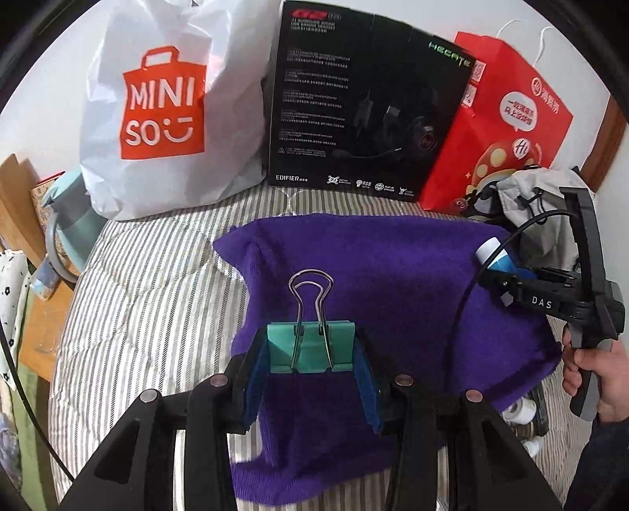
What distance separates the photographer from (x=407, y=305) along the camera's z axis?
0.213m

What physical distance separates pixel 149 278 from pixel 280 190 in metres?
0.188

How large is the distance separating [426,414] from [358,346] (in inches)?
1.88

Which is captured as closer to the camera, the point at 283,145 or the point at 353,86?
the point at 353,86

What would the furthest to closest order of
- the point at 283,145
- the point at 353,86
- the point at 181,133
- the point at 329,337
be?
the point at 283,145 → the point at 353,86 → the point at 181,133 → the point at 329,337

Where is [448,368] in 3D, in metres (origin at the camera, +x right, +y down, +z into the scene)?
(0.125, 0.086, 0.180)

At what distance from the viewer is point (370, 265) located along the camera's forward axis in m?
0.233

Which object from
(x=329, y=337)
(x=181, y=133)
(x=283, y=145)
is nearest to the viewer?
(x=329, y=337)

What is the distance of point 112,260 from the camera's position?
8.07 inches

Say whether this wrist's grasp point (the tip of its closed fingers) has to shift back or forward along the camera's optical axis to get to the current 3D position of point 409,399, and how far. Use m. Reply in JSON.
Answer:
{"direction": "back", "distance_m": 0.068}

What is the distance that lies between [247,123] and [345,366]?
229mm

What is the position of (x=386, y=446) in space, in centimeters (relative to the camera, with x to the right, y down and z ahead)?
(5.6, 12.9, 13.8)

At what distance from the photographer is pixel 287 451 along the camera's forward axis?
11.2cm

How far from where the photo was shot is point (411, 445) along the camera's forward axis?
0.045 metres

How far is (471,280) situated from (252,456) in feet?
0.927

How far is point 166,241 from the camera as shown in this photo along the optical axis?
9.01 inches

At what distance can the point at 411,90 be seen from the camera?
0.186 m

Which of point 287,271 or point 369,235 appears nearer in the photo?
point 287,271

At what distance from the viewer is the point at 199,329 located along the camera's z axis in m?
0.183

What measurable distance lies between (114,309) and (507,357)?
0.414 m

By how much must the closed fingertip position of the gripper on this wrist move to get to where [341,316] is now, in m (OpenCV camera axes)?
(0.026, 0.002, 0.069)

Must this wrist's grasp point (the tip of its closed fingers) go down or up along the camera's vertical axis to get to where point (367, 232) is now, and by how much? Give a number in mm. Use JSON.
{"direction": "up", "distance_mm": 74}

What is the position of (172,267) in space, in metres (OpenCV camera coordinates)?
(-0.138, -0.005, 0.213)

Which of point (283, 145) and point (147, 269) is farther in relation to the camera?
point (283, 145)

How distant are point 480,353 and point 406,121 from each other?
26.1 cm

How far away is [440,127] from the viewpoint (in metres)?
0.218

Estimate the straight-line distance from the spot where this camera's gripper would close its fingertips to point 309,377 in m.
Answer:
0.056
